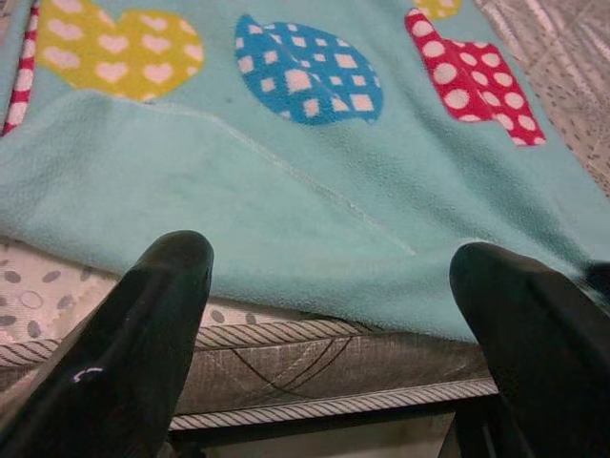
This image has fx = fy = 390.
Prompt: Check if point (x=477, y=32) is closer to camera than point (x=535, y=335).
Response: No

Prompt: Point (x=426, y=224) — depth, in cm? Tell me briefly.
Response: Point (x=426, y=224) appears at a camera distance of 26.5cm.

Prompt: When you look at this photo, can you tell me which of the two, point (x=509, y=154) or point (x=352, y=323), is positioned farther away from the camera that took it? Tell me briefly.
Response: Of point (x=509, y=154) and point (x=352, y=323), the camera is farther from point (x=509, y=154).

Prompt: Camera distance of point (x=335, y=222), in cm? Tell me briefly.
Response: The distance between the lens and point (x=335, y=222) is 24.7cm.

Prompt: How far from the camera would you say point (x=307, y=239) is, in cm? Tell me briefly.
Response: From where the picture was taken, point (x=307, y=239) is about 23.4cm away.

